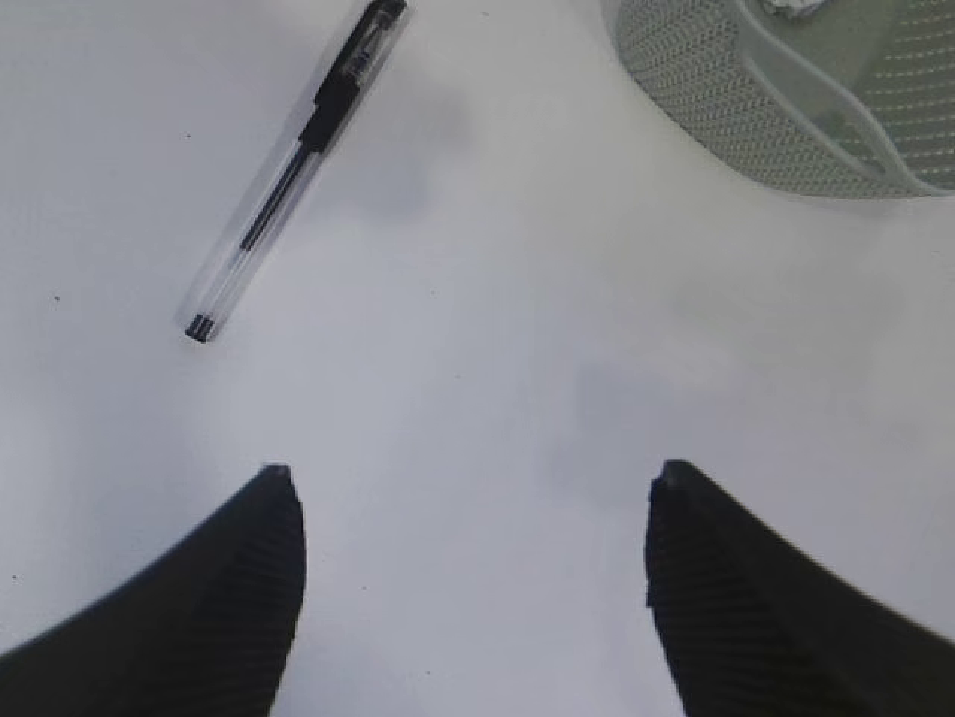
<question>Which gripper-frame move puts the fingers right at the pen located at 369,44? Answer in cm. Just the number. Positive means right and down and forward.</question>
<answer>[-3.6, -5.6, 20.3]</answer>
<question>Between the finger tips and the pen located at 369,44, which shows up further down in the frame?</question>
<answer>the finger tips</answer>
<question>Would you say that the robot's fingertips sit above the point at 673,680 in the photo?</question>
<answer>yes</answer>
